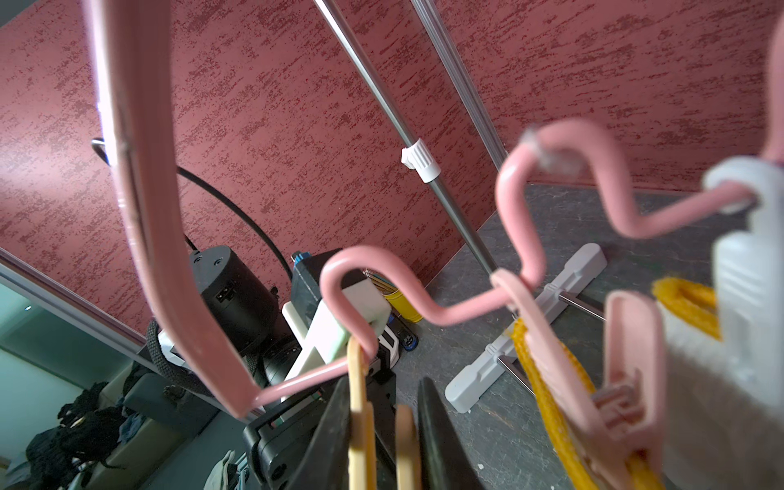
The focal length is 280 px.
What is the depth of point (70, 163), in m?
0.536
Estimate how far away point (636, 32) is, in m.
0.434
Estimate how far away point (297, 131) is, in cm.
67.0
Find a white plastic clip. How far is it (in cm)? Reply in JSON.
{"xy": [417, 159], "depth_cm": 36.5}
